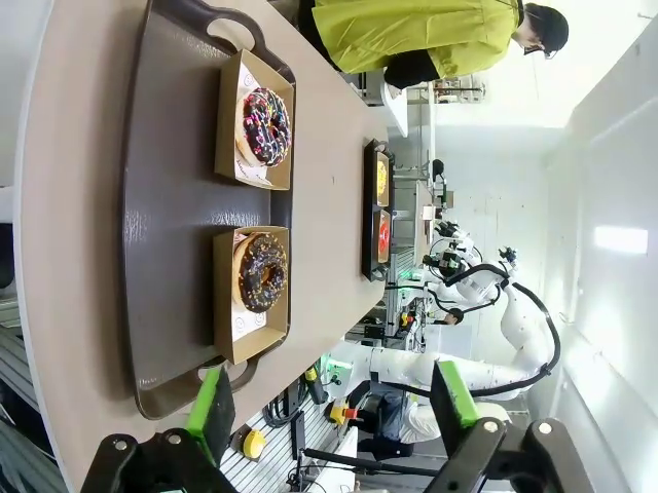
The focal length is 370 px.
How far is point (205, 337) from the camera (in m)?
0.377
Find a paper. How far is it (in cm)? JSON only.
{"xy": [248, 84], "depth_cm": 39.0}
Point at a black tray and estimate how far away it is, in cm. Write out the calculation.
Location: (375, 271)
Opposite edges: (376, 280), (379, 142)
Size in pixels = √((379 − 376)² + (280 − 142)²) = 138 px
Actual size ≈ 38.2 cm
Distance = focal length × actual size / size in pixels = 370 × 38.2 / 138 = 102.4 cm
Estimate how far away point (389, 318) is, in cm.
267.9
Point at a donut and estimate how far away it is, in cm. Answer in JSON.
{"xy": [263, 136], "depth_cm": 39.2}
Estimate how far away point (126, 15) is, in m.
0.239
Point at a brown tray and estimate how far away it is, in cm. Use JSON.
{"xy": [179, 204], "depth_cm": 33.4}
